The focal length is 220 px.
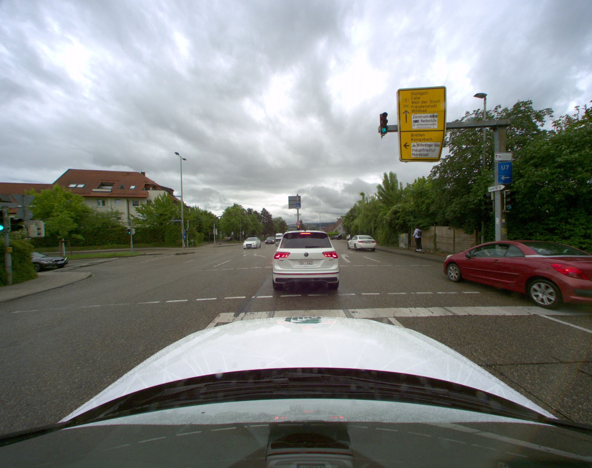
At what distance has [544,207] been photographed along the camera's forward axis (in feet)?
27.0

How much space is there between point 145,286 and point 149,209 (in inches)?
1214

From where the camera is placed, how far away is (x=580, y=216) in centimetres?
796

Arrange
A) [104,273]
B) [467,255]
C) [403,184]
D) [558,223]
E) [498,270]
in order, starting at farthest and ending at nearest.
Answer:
[403,184], [104,273], [558,223], [467,255], [498,270]

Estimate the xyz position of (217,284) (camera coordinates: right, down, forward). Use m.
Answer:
(-2.68, 1.65, 7.16)

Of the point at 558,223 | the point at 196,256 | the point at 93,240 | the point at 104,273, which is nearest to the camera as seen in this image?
the point at 558,223

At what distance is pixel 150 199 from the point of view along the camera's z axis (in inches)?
1596

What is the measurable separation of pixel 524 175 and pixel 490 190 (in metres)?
1.46

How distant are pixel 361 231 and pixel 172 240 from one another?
31.7 meters

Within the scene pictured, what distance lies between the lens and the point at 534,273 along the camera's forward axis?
475 cm

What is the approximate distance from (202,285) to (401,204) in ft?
59.8

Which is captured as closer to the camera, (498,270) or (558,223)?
(498,270)

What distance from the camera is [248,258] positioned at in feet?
50.1

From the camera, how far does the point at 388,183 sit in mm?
23505

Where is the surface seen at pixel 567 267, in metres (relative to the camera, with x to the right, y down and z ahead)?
(5.10, 0.65, 4.23)

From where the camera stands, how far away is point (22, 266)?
379 inches

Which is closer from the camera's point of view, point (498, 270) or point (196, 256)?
point (498, 270)

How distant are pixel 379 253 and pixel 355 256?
8.78 feet

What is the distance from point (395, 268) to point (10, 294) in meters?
13.7

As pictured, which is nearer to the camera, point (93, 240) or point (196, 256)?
point (196, 256)

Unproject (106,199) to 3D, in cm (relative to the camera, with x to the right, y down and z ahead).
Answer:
(-3367, -563, 3858)

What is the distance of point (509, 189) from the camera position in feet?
29.9

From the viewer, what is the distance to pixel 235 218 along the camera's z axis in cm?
5918
